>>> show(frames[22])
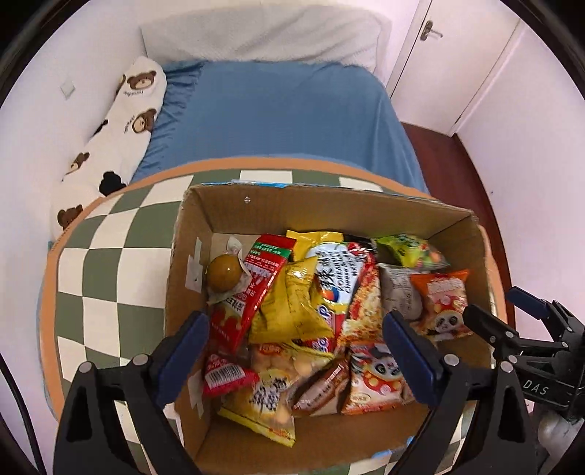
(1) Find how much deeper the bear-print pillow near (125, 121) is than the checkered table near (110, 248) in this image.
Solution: ~0.445 m.
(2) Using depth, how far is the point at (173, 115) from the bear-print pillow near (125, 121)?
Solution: ~0.246 m.
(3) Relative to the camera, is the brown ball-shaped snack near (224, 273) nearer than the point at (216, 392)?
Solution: No.
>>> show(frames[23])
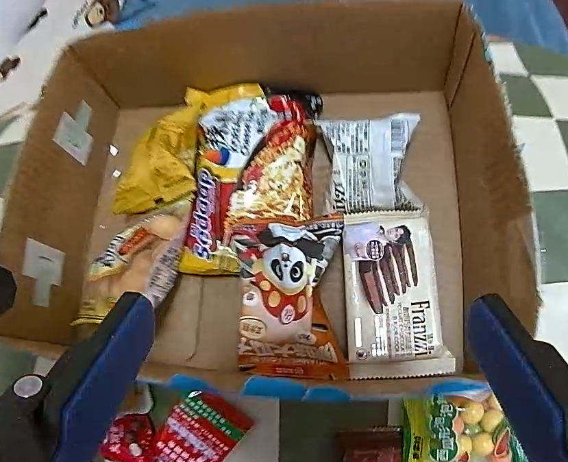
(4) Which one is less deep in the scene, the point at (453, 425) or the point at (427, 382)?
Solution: The point at (427, 382).
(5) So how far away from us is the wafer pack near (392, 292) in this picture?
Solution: ~0.270 m.
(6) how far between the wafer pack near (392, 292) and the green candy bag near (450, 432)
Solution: ~0.108 m.
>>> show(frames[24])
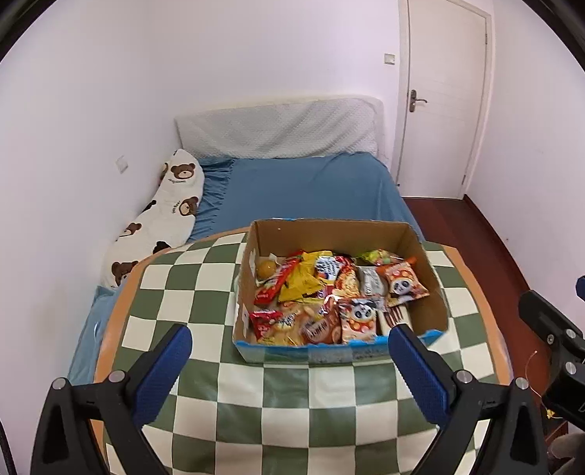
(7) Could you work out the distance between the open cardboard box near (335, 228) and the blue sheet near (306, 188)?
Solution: ~0.955 m.
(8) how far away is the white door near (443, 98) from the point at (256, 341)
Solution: ~2.124 m.
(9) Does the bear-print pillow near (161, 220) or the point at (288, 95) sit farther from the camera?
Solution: The point at (288, 95).
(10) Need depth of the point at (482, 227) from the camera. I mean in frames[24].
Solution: ~1.773 m.
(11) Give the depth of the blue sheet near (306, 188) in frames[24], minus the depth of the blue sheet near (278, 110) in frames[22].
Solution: 0.546 m.
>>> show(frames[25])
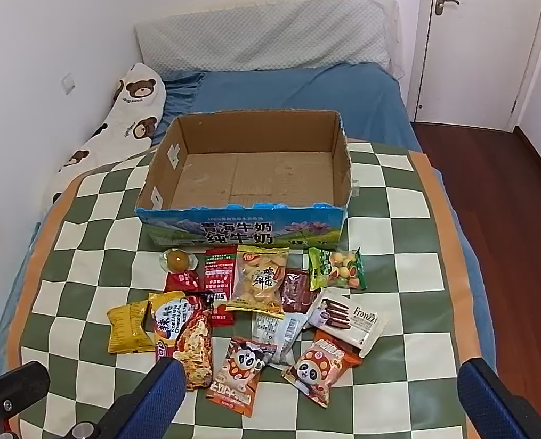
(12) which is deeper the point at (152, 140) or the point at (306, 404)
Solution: The point at (152, 140).
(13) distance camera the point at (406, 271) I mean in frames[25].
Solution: ~0.509 m.
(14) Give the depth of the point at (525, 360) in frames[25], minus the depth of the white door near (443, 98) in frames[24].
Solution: -0.446 m.
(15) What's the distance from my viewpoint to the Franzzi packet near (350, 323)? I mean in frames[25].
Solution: ~0.453 m.
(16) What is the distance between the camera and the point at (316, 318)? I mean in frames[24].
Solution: ~0.400 m.
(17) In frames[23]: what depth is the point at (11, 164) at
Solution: ~0.417 m.
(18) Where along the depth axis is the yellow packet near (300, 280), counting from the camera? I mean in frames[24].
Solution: ~0.426 m.
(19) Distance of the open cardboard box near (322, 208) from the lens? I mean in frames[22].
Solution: ~0.218 m.
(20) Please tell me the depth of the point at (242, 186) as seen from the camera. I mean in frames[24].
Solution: ~1.461 m.
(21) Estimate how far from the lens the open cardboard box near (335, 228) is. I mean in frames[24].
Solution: ~0.480 m.
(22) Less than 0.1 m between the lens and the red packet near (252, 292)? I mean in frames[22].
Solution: No.
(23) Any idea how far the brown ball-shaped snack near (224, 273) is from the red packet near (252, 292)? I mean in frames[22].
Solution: ~0.037 m.
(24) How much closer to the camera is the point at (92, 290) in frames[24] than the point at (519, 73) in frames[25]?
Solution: 0.854 m.
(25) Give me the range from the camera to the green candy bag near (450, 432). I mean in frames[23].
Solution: ~0.247 m.
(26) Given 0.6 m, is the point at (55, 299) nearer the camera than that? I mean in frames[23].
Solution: Yes.
